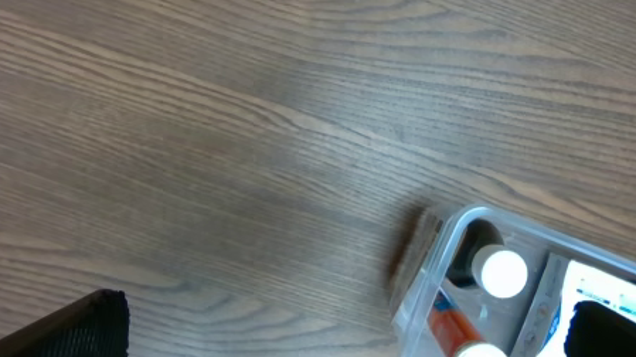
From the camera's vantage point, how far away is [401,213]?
38.9 cm

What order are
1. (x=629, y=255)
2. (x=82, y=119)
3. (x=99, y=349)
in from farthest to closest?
(x=629, y=255) → (x=82, y=119) → (x=99, y=349)

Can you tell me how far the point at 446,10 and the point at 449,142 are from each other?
112 millimetres

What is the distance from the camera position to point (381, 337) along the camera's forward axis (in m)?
0.396

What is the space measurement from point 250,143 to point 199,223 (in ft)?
0.250

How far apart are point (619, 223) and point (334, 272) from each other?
260 millimetres

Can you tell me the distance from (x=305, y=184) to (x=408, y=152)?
9.1cm

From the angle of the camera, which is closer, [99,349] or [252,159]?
[99,349]

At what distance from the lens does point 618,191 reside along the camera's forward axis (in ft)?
1.299

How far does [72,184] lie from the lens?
376mm

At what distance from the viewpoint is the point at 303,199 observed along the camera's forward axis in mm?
384

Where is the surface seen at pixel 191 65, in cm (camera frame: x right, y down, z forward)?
(-10.1, -9.1, 37.2)

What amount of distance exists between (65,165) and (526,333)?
1.337ft

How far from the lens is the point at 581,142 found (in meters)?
0.391

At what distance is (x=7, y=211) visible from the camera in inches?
14.79

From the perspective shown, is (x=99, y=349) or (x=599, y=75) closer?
(x=99, y=349)

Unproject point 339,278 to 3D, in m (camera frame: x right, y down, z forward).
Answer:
(0.018, 0.083, 0.391)

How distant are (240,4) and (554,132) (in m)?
0.289

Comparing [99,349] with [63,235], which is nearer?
[99,349]

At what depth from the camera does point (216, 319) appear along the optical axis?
389mm

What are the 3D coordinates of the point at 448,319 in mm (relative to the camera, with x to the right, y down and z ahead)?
(89, 96, 314)

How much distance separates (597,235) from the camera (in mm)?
398

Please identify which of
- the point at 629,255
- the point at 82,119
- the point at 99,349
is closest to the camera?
the point at 99,349
